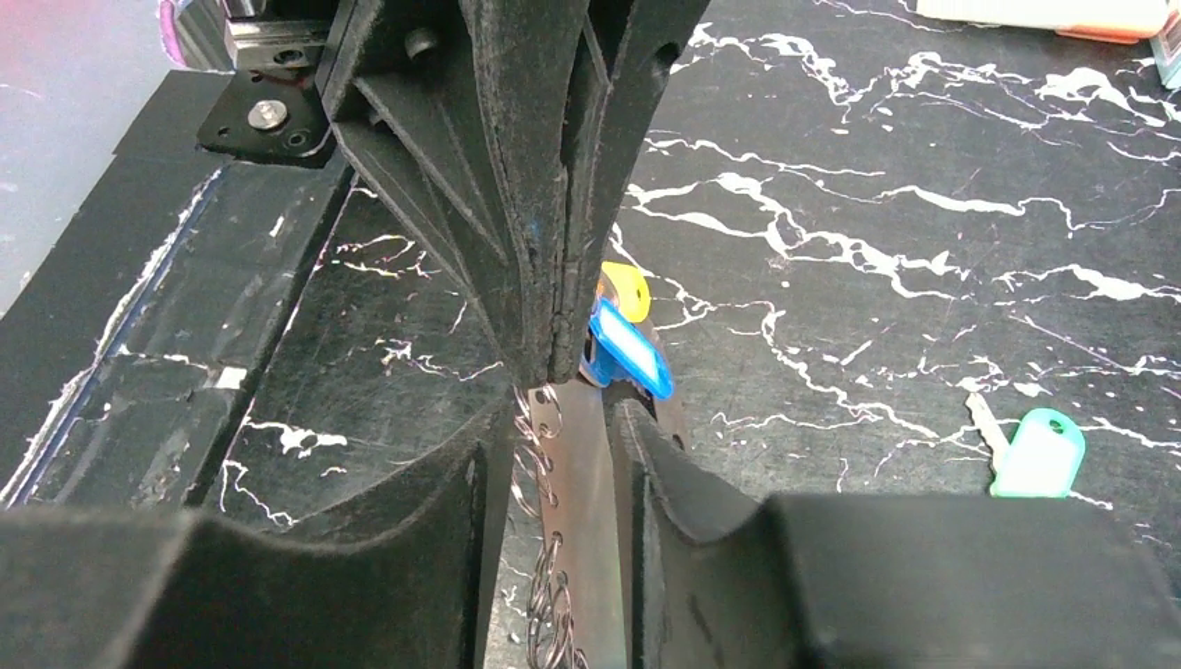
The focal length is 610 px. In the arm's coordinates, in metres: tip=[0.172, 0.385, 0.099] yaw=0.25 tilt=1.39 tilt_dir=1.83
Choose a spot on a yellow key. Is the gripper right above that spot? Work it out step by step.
Yellow key: at (626, 278)
Spot straight below the gripper: (562, 428)
Error right in the image ≈ 0.023 m
Error up in the image ≈ 0.088 m
Image right, in the arm's axes = (cos(yaw), sin(yaw)) = (cos(0.25), sin(0.25)) = (0.969, 0.247)
Image up, in the arm's axes = (-sin(yaw), cos(yaw)) = (-0.247, 0.969)
Move = error right × image right + error up × image up = 0.023 × (0.969, 0.247) + 0.088 × (-0.247, 0.969) = (0.001, 0.091) m
Goal = tip + move = (0.172, 0.385) + (0.001, 0.091) = (0.173, 0.476) m
Distance to move = √(0.001² + 0.091²) = 0.091 m
Lined up (within 0.02 m)? 0.091 ≥ 0.02, so no
